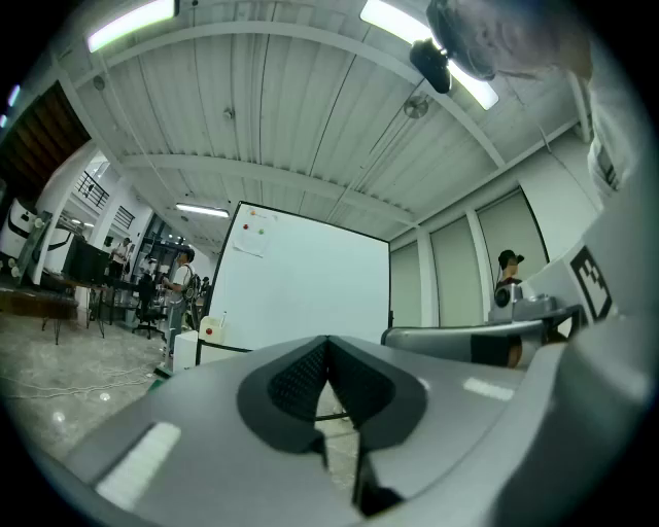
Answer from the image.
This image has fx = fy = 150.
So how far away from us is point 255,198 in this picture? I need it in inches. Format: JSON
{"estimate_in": 91.0}
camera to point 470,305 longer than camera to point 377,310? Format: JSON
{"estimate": true}
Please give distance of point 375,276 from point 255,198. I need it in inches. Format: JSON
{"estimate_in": 90.5}
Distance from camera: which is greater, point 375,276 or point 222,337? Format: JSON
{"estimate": "point 375,276"}
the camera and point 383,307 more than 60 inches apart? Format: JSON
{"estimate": false}
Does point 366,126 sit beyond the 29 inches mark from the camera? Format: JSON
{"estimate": true}
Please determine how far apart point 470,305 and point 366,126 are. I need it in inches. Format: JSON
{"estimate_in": 92.5}
